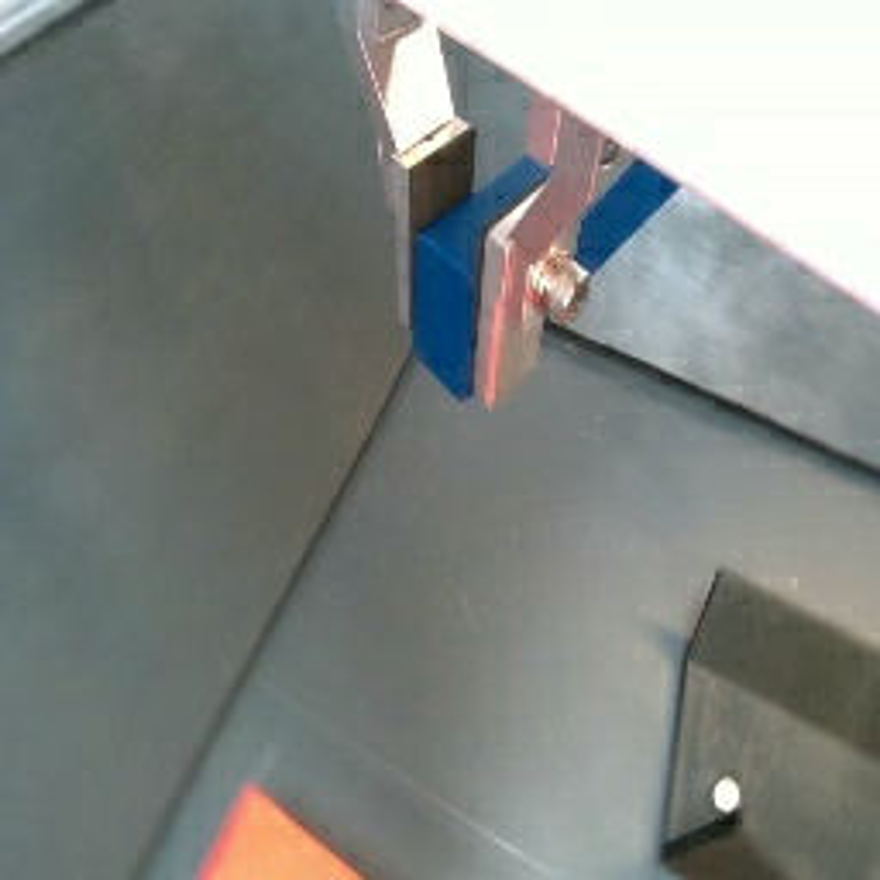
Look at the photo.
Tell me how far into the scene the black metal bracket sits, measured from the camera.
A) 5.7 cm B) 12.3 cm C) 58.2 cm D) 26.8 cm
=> D
